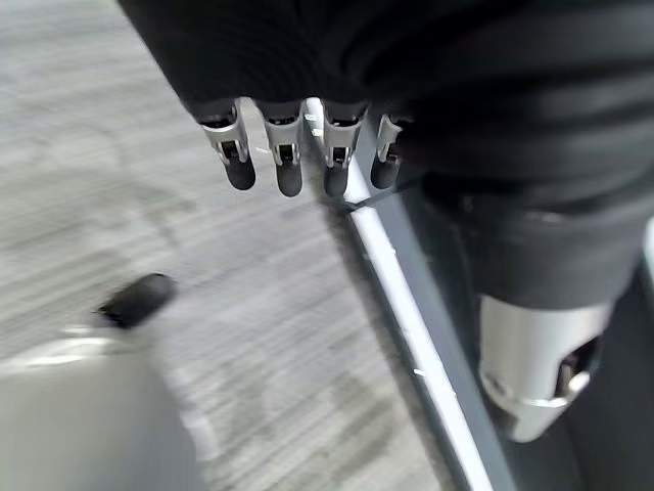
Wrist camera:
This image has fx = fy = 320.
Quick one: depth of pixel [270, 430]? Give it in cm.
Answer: 61.7 cm
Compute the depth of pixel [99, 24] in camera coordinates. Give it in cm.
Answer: 55.5 cm
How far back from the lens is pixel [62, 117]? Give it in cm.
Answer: 52.6 cm
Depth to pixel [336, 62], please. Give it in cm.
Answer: 6.4 cm
